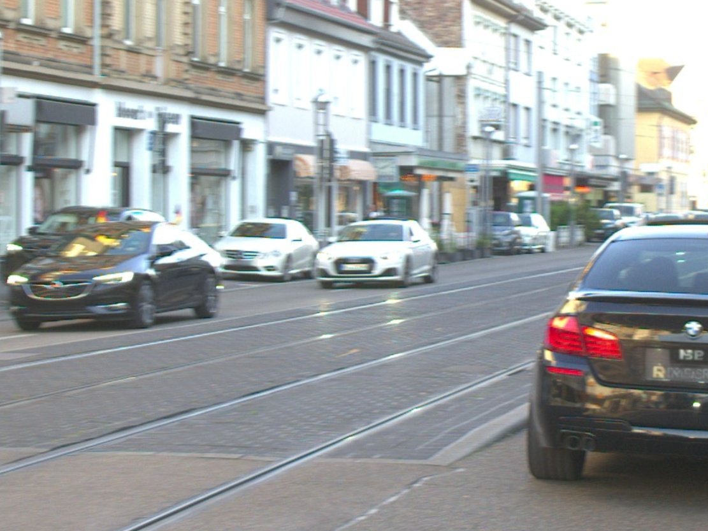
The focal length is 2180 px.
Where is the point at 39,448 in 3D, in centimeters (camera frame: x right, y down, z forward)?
(-196, 113, 1358)

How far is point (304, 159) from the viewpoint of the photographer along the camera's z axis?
212ft

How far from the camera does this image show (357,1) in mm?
71628

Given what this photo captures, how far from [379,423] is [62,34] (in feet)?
103

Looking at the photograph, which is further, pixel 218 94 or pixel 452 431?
pixel 218 94

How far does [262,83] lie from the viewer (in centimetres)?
5963

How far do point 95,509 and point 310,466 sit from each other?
236 centimetres

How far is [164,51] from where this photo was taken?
51289 millimetres

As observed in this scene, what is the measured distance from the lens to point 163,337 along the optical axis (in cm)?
2533

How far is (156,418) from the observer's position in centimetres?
1564

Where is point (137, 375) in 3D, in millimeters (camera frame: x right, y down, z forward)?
(-1946, 980, 19564)

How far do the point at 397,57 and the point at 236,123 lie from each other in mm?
19339

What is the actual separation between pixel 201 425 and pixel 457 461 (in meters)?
2.88

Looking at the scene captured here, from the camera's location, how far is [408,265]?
146 ft

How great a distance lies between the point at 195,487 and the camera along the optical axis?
11.9m

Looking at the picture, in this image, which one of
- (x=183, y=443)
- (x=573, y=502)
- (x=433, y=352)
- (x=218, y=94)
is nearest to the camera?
(x=573, y=502)

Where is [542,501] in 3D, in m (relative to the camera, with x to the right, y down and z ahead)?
(1.00, 1.24, 11.61)

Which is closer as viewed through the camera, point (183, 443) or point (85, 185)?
point (183, 443)

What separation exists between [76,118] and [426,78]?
35.1m

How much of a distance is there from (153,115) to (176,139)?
14.6ft

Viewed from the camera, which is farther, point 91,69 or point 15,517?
point 91,69

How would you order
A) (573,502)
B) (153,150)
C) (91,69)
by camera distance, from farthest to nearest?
(153,150) → (91,69) → (573,502)

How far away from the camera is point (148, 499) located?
37.0 ft
